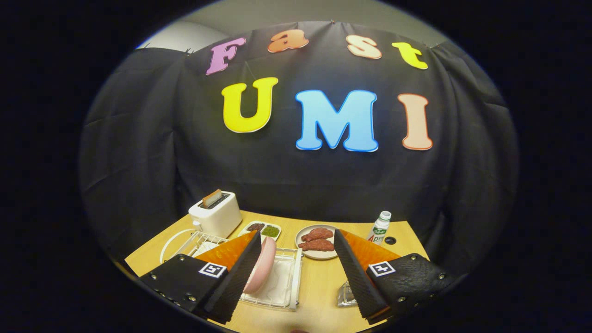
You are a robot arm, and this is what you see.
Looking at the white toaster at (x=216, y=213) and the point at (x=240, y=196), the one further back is the point at (x=240, y=196).
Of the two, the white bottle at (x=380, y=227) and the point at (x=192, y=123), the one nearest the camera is the white bottle at (x=380, y=227).
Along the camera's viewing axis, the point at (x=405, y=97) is 47.2 cm out.
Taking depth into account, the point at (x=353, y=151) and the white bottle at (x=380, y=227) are 36.6 cm apart.
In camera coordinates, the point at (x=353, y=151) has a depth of 60.5 cm.
